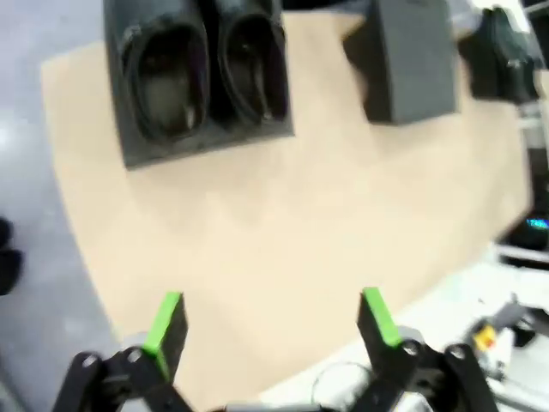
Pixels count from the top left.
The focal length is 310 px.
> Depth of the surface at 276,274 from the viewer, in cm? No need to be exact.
46 cm
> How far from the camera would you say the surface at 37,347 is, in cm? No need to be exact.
98 cm
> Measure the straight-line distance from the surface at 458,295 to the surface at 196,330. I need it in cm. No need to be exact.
85 cm
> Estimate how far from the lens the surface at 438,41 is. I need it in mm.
460 mm
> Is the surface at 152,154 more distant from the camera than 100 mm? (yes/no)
Yes
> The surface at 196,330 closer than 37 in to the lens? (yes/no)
Yes
